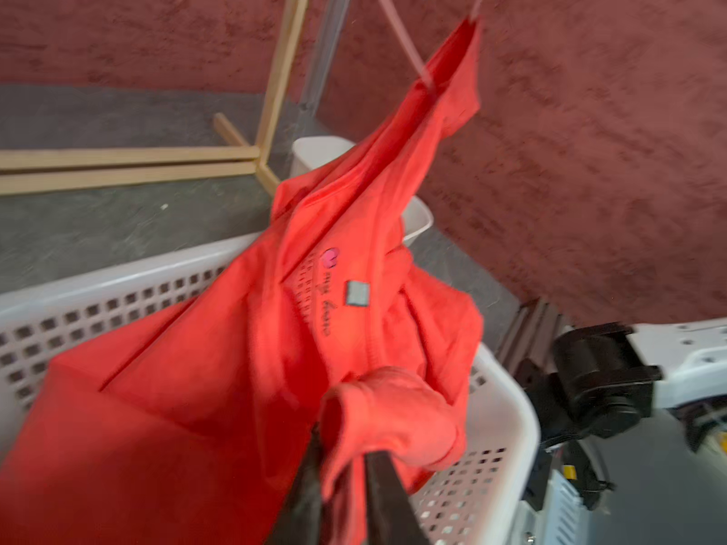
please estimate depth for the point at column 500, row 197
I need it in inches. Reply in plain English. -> Measured from the camera, the point at column 500, row 197 is 25.4 inches away.
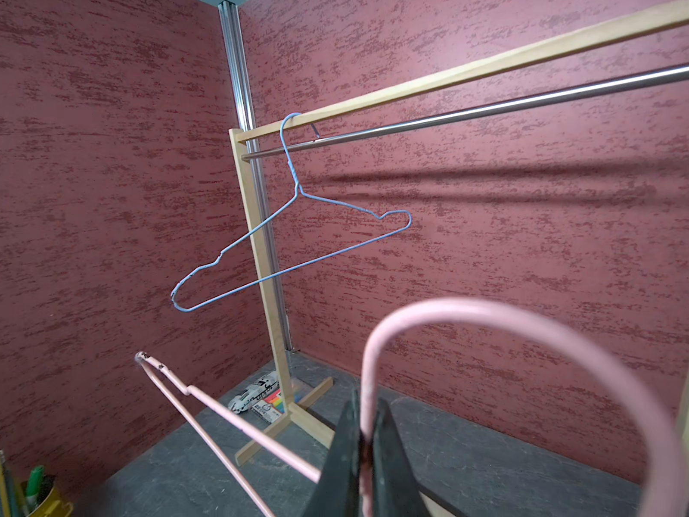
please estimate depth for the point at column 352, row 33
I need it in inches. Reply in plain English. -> Measured from the camera, the point at column 352, row 33 is 22.6 inches away.
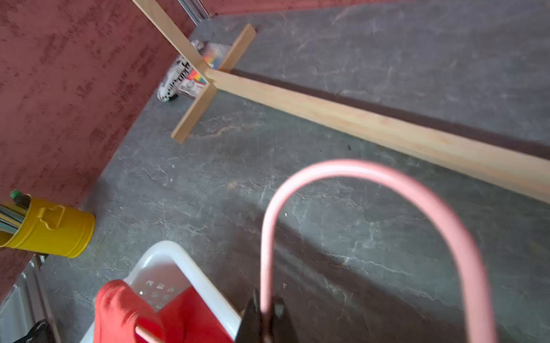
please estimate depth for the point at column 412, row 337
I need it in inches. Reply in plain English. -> Measured from the camera, the point at column 412, row 337 is 8.5 inches away.
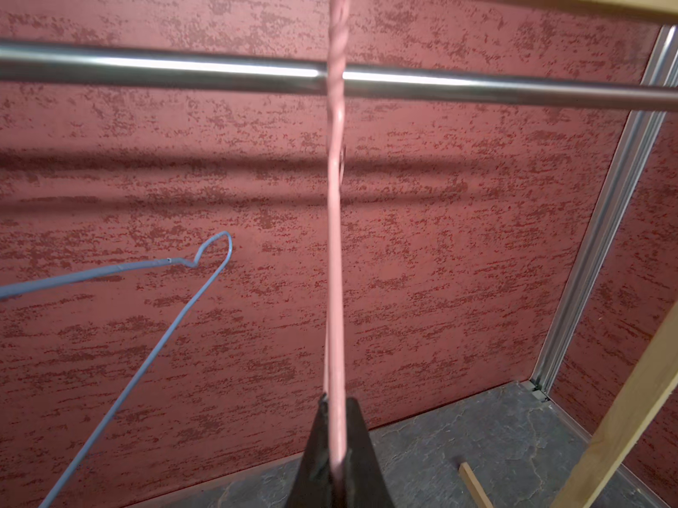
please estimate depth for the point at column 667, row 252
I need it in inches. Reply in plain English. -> Measured from the camera, the point at column 667, row 252 is 19.5 inches away.
